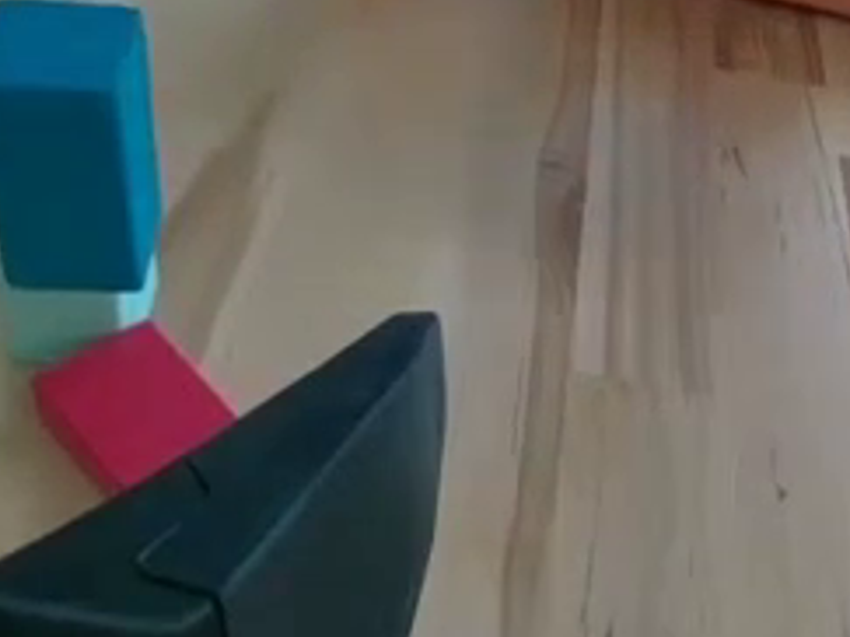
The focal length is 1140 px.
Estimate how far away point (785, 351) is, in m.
0.327
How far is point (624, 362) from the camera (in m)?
0.314
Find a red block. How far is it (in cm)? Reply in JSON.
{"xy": [134, 407], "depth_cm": 25.8}
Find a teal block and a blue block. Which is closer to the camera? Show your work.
Teal block: pixel (57, 320), depth ≈ 26.7 cm
Blue block: pixel (57, 89), depth ≈ 22.3 cm
Comparison: 22.3 < 26.7
Closer to the camera: blue block
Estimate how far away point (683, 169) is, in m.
0.381
